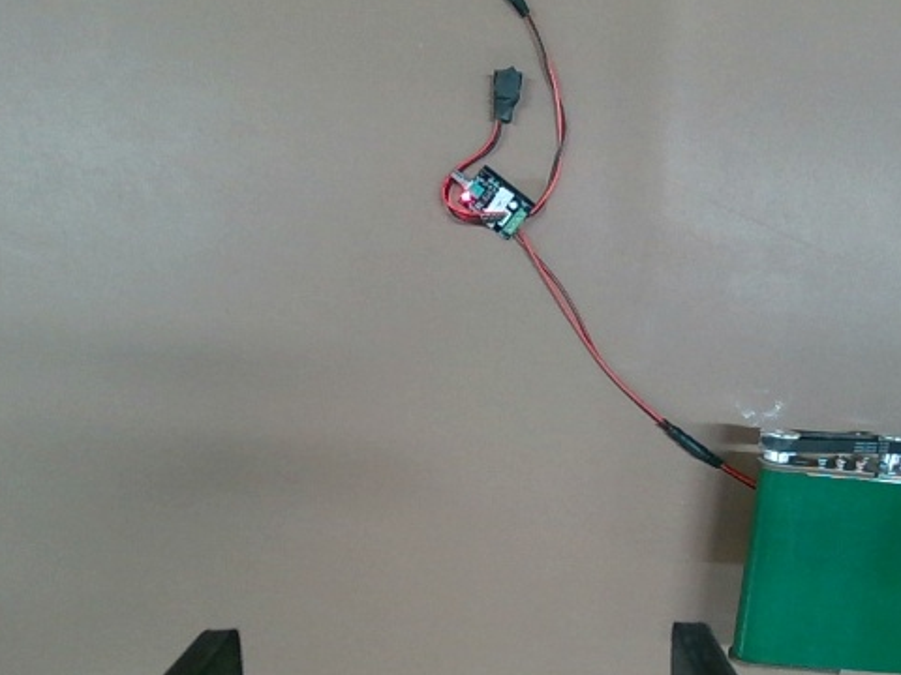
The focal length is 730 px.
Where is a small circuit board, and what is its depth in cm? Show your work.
Pixel: (490, 195)
Edge pixels: (472, 182), (521, 223)
Size in the image = √((521 − 472)² + (223 − 182)²) = 64 px
True size ≈ 4.8 cm
Distance = focal length × true size / size in the image = 730 × 4.8 / 64 = 54.8 cm
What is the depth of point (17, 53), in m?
0.54
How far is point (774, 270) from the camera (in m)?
0.57
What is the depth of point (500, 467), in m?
0.59
